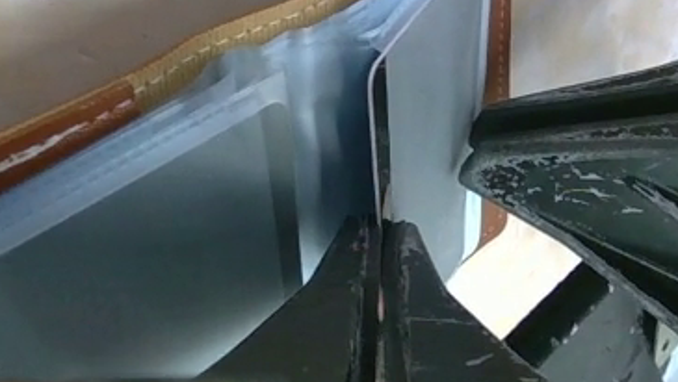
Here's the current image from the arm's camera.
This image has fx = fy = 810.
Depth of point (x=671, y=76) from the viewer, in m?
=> Approximately 0.165 meters
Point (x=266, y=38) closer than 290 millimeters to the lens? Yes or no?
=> Yes
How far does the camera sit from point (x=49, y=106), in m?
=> Approximately 0.116 meters
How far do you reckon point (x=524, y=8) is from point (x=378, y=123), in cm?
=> Approximately 6.8 centimeters
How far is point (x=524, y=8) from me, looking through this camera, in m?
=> Approximately 0.190 meters
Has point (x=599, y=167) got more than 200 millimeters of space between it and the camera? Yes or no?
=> No
